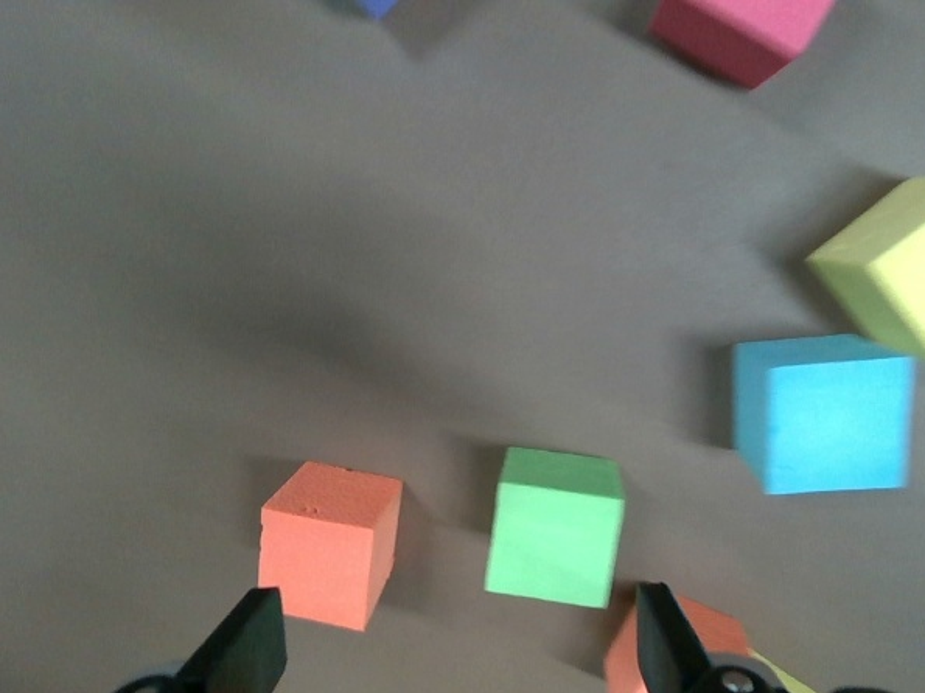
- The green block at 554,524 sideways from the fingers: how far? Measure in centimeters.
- 3.7 centimeters to the right to line up with the green block at 554,524.
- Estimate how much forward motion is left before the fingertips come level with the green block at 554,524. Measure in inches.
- Roughly 4.6 inches ahead of the tips.
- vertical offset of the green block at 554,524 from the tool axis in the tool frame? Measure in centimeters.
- For the arm to point straight at the green block at 554,524, its up/down shift in the tool frame is 2.4 centimeters down.
